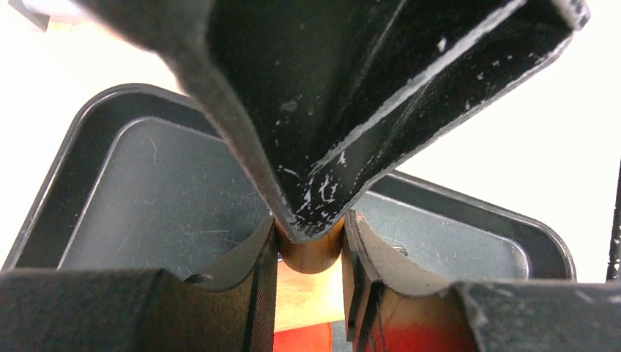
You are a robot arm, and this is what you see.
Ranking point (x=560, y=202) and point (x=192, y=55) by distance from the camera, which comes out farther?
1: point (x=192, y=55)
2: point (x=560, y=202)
2
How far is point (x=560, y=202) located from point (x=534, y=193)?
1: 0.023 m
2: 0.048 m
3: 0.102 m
1
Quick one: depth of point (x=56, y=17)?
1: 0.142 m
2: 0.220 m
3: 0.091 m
2
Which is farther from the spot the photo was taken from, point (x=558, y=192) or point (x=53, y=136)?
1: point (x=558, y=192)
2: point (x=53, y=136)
1
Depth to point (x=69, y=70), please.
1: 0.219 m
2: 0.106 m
1
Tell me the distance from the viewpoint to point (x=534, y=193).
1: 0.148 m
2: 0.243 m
2
